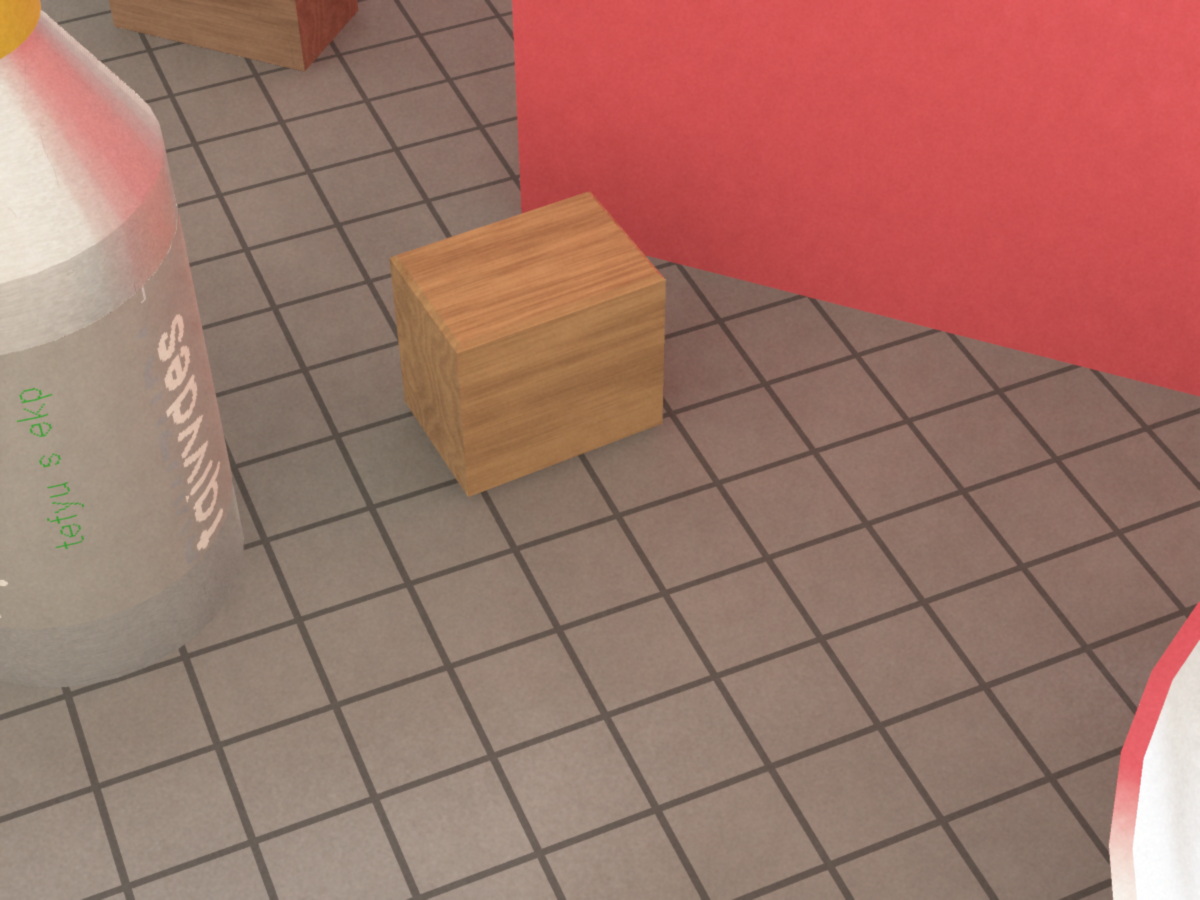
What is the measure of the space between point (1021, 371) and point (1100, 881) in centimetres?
11.1

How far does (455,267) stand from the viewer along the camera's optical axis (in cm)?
33.2

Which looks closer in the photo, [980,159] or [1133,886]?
[1133,886]

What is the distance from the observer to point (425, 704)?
0.312 m

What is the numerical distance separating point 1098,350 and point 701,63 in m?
0.091

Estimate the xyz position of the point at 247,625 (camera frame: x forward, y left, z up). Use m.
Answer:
(0.324, 0.059, -0.029)

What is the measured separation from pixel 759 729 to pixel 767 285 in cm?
10.8

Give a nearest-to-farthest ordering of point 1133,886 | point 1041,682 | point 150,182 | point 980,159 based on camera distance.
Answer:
point 1133,886, point 150,182, point 1041,682, point 980,159

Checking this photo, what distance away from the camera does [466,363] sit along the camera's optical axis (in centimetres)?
32.1

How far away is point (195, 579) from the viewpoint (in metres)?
0.316

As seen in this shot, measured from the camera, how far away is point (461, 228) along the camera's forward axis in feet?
1.303

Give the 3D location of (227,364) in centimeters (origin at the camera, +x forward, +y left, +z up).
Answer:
(36.9, 7.1, 1.6)

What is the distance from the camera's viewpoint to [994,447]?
352mm

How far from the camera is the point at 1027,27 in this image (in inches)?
12.73

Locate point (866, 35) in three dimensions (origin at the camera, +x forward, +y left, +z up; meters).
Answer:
(0.336, -0.046, 0.072)

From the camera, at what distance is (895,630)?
322 mm

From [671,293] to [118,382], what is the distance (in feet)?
0.442

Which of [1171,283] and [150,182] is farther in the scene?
[1171,283]

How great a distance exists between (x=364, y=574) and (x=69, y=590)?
5.3 centimetres

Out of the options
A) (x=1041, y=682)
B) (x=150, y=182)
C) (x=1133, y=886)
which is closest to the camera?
(x=1133, y=886)

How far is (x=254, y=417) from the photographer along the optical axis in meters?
0.359

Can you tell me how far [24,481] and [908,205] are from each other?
0.167 metres
